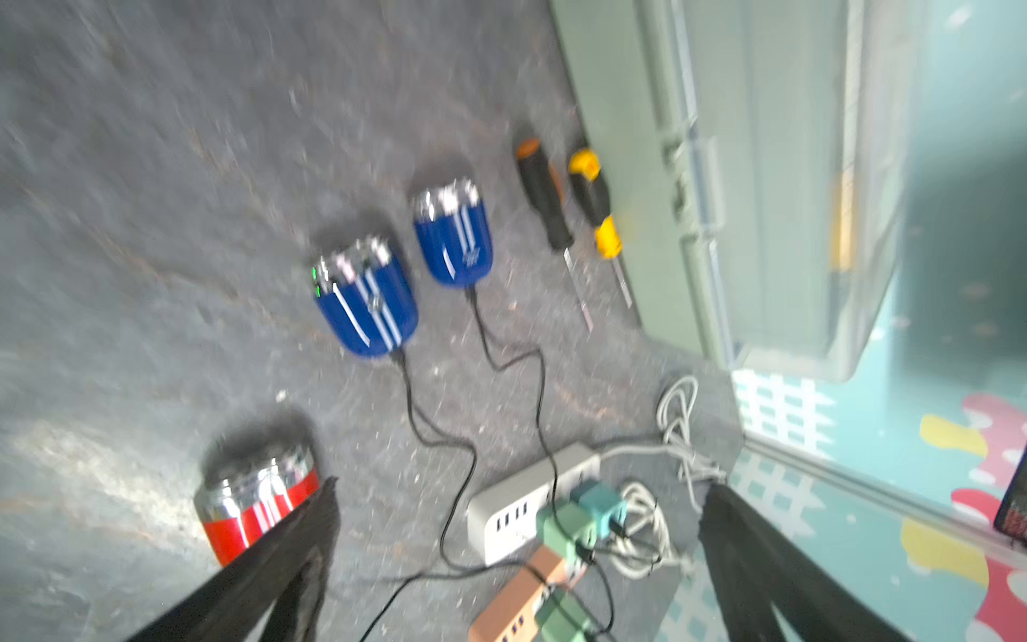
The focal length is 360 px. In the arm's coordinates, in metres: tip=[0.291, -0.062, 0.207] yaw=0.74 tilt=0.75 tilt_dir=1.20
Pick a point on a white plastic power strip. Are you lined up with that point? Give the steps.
White plastic power strip: at (504, 506)
Going straight down, the gripper lands at: (336, 354)
Offset right in the picture: about 0.124 m
Offset up in the picture: about -0.153 m
Picture right, in the arm's axes = (cos(yaw), sin(yaw)) = (cos(0.74), sin(0.74)) = (0.738, 0.674)
Picture up, in the arm's axes = (-sin(yaw), cos(yaw)) = (-0.674, 0.738)
Move = offset right * picture right + offset up * picture up = 0.124 * (0.738, 0.674) + (-0.153) * (-0.674, 0.738) = (0.195, -0.029) m
Goal = tip + move = (0.291, -0.062) + (0.195, -0.029) = (0.486, -0.091) m
Distance to move = sqrt(0.195^2 + (-0.029)^2) = 0.197 m
Lined up (within 0.02 m)? 0.197 >= 0.02, so no
